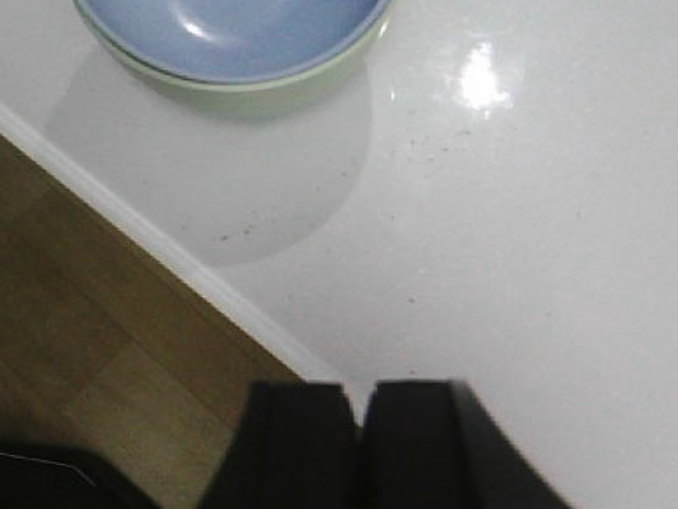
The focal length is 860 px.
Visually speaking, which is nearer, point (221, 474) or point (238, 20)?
point (221, 474)

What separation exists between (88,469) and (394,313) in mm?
837

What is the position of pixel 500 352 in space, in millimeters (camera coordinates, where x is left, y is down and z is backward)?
(-63, 38, -338)

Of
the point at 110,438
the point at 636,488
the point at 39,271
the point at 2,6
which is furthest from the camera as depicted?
the point at 39,271

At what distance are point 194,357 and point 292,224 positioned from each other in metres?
0.813

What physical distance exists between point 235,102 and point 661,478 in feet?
0.692

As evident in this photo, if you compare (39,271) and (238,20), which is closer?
(238,20)

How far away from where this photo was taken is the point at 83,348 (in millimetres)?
1143

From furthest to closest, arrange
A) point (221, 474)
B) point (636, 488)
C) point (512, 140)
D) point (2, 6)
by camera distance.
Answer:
point (2, 6)
point (512, 140)
point (636, 488)
point (221, 474)

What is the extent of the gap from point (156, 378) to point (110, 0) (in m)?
0.839

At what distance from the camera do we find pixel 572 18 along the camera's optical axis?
0.395m

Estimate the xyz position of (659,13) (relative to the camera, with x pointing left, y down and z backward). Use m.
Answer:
(-0.149, -0.112, -0.397)

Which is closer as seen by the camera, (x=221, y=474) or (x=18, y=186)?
(x=221, y=474)

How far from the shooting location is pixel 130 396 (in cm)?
112.3

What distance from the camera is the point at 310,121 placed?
374mm

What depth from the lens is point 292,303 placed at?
34.4cm

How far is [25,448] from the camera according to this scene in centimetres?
109.1

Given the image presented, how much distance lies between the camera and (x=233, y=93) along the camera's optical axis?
0.316 meters

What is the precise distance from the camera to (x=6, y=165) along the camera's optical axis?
1.240m

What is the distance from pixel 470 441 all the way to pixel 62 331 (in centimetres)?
112.5

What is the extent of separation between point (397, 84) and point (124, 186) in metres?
0.127

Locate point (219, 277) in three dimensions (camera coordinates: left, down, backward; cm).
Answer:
(4.8, 0.9, -34.9)

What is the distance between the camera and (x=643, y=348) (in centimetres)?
33.8
